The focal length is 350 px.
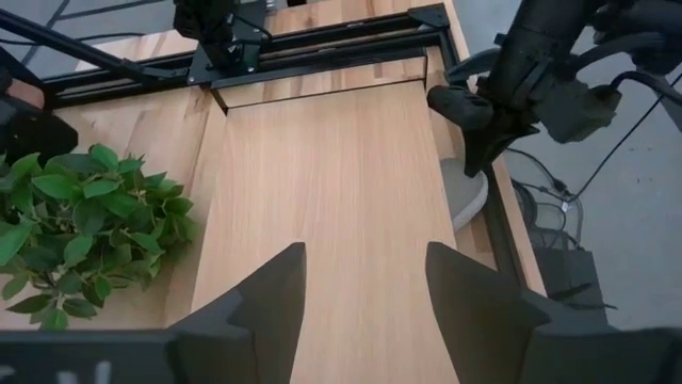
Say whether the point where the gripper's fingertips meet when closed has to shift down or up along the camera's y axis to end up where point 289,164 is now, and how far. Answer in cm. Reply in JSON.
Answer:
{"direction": "up", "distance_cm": 4.4}

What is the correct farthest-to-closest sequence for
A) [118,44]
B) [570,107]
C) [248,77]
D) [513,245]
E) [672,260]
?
1. [672,260]
2. [118,44]
3. [248,77]
4. [513,245]
5. [570,107]

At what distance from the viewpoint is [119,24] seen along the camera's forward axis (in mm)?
2315

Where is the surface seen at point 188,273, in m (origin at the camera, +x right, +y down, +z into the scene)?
(-0.189, 0.100, 0.434)

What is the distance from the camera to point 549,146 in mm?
1409

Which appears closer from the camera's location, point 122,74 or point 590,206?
point 122,74

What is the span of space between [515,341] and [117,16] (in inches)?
120.44

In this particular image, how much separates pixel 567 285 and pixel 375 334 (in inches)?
24.85

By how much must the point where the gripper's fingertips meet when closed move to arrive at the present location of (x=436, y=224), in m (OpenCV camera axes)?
(0.062, 0.004, 0.143)

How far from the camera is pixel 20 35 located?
0.519m

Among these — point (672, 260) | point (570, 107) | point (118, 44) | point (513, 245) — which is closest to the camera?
point (570, 107)

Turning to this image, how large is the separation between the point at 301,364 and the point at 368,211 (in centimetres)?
11.6

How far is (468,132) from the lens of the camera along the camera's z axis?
0.378 meters

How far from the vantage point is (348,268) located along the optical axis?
247 mm

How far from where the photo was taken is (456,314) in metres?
0.085

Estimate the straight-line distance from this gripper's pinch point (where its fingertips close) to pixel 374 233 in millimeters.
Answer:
149

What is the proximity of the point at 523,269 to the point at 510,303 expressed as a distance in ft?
1.118

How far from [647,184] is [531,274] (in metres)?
1.305

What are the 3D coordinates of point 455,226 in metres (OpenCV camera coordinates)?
(0.136, 0.037, 0.395)

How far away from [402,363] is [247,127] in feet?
0.814

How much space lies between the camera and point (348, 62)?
1.843 ft

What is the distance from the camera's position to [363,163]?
29.0 centimetres

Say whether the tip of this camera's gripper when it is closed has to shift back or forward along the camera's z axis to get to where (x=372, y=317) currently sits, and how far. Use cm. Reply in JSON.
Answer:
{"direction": "forward", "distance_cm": 11.8}

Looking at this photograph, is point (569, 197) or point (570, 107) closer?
point (570, 107)

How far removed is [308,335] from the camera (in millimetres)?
229

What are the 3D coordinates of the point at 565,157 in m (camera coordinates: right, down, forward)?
(0.916, -0.148, 1.371)

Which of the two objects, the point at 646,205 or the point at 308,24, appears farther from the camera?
the point at 646,205
